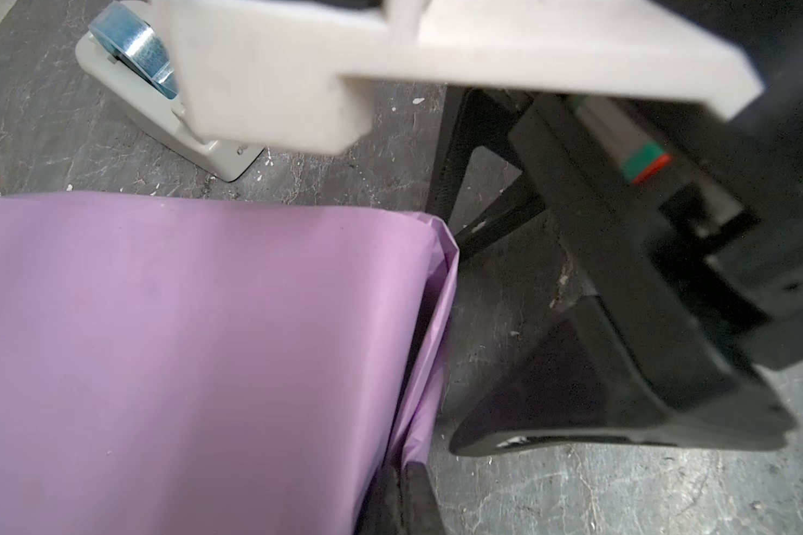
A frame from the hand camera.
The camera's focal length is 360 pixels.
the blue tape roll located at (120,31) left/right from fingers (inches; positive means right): -5.9
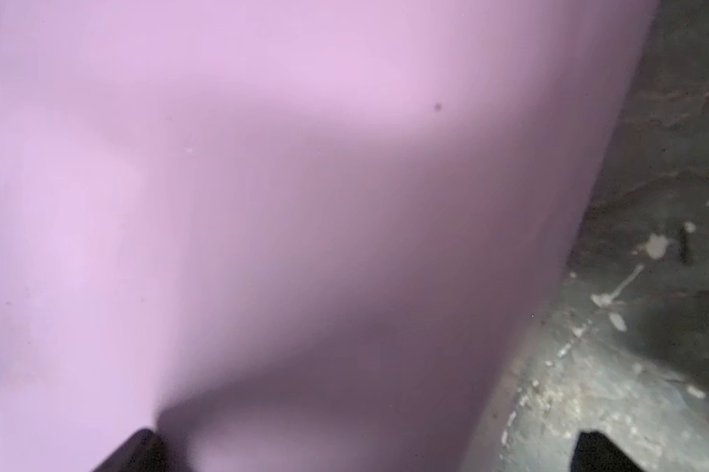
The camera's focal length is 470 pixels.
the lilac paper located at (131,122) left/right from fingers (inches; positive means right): -1.5
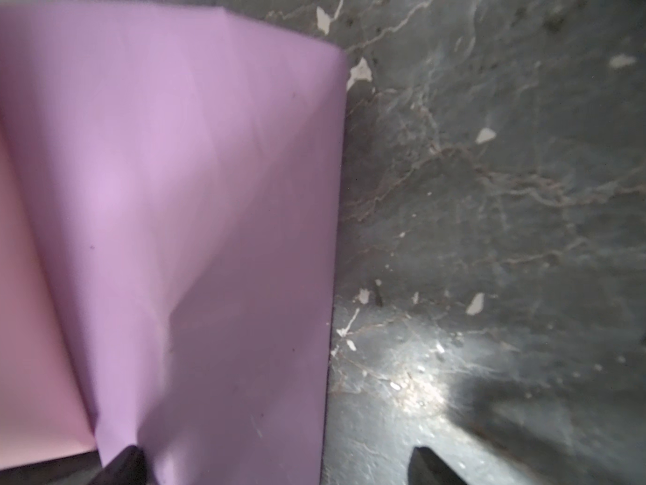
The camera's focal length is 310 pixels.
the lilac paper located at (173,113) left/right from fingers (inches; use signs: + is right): -0.9
